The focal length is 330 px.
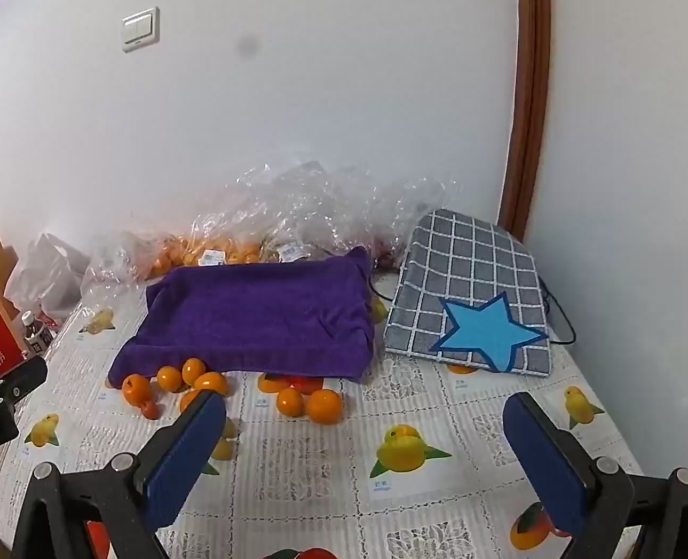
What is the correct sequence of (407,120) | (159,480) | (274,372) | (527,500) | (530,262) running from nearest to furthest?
(159,480), (527,500), (274,372), (530,262), (407,120)

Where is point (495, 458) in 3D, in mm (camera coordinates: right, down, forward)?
(160, 189, 286)

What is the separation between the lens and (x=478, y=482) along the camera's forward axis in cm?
26.5

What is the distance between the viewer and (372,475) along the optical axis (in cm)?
28.5

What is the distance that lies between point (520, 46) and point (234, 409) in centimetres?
83.7

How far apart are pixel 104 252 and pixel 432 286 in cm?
63.0

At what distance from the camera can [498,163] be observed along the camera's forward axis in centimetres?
66.0

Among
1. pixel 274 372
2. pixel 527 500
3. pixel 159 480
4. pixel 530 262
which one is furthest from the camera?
pixel 530 262

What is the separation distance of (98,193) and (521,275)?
92.5cm

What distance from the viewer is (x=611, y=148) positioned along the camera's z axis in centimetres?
37.5

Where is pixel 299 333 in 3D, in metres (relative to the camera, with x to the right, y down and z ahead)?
(-0.064, 0.076, 0.459)

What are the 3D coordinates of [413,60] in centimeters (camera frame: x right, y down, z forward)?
(13.0, -43.7, 53.8)

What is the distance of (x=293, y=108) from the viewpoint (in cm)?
58.1

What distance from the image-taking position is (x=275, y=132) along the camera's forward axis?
1.975ft

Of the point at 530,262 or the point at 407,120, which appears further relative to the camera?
the point at 407,120

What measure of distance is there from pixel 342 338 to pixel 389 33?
571 millimetres

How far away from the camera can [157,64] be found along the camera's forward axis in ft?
1.59

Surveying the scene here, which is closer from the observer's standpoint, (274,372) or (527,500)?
(527,500)

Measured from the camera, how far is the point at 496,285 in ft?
1.62

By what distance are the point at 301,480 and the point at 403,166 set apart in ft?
1.98

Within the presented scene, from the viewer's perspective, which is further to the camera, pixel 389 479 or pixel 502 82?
pixel 502 82

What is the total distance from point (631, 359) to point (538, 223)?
0.36m

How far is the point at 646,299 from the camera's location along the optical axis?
1.098 feet
